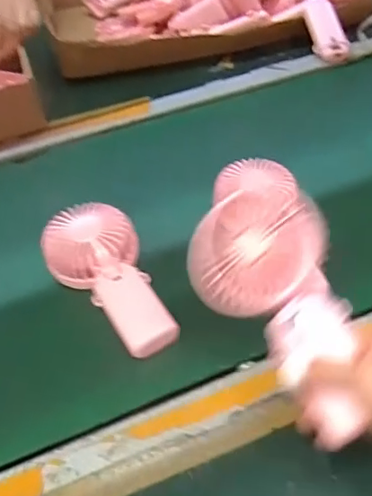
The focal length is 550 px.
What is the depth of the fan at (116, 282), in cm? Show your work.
Opposite edges: (73, 206), (141, 358)
Physical size: about 15.5 cm
Size in the image = sqrt((141 - 73)^2 + (358 - 206)^2) = 167 px
Depth = focal length * physical size / size in the image = 550 * 15.5 / 167 = 51.0 cm
